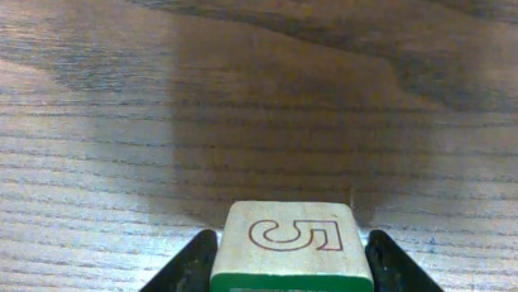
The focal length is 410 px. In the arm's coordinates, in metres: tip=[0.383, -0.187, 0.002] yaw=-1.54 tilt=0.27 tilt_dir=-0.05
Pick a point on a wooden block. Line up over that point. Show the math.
Wooden block: at (291, 273)
Going straight down, the gripper lands at: (283, 254)
Error right in the image ≈ 0.000 m
Error up in the image ≈ 0.009 m (measured parallel to the ground, though from here the point appears below the landing spot)
Image right, in the arm's axes = (cos(yaw), sin(yaw)) = (cos(-1.54), sin(-1.54)) = (0.031, -1.000)
Image up, in the arm's axes = (-sin(yaw), cos(yaw)) = (1.000, 0.031)
Move = error right × image right + error up × image up = 0.000 × (0.031, -1.000) + 0.009 × (1.000, 0.031) = (0.009, 0.000) m
New position = tip + move = (0.383, -0.187) + (0.009, 0.000) = (0.392, -0.187) m
Length of the move = √(0.009² + 0.000²) = 0.009 m
Lined up already (within 0.02 m)? 0.009 < 0.02, so yes
